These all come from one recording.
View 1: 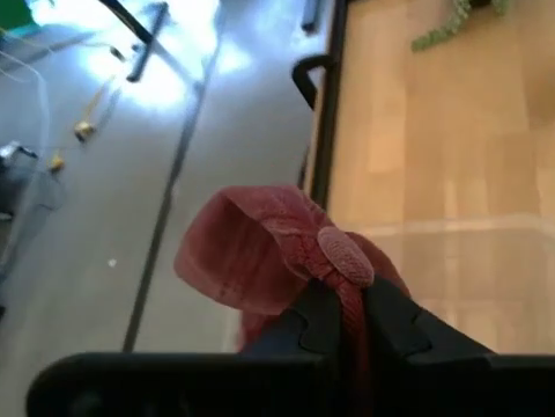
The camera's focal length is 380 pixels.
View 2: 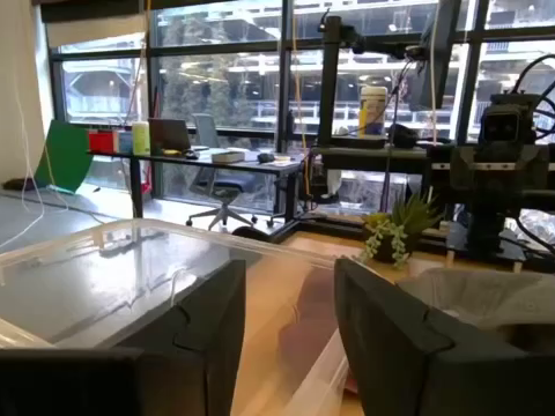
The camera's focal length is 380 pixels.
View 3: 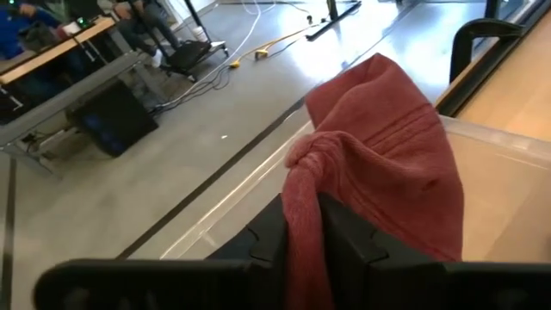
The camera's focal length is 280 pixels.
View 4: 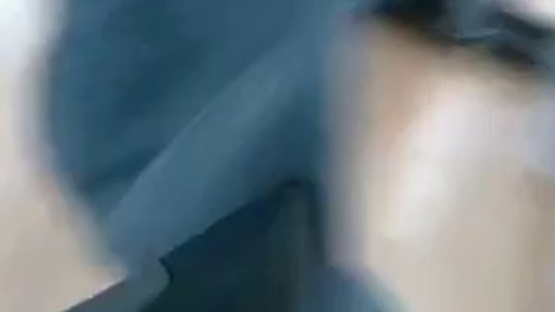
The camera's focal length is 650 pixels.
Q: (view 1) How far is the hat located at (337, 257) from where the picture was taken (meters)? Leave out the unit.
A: 0.09
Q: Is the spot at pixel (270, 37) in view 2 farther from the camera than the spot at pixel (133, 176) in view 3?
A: Yes.
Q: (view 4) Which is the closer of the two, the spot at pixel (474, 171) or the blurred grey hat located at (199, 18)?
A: blurred grey hat located at (199, 18)
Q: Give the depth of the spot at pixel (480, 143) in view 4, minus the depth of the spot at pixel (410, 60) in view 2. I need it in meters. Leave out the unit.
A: -0.78
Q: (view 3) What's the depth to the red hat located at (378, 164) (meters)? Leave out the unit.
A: 0.12
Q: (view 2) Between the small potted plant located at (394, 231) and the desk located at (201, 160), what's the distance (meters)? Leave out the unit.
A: 1.76
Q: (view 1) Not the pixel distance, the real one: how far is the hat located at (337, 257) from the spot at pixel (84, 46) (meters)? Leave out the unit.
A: 3.95
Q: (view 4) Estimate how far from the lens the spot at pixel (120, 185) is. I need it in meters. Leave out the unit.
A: 0.13
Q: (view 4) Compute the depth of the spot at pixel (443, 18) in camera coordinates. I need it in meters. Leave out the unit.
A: 0.56
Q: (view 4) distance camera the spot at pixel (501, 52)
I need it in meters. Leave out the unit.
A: 0.56
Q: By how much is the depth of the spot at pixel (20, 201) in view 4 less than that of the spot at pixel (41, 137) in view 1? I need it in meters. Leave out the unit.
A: 2.69
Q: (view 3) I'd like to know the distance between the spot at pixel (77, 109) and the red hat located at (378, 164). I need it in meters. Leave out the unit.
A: 2.59
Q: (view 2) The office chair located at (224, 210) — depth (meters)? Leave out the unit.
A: 3.53
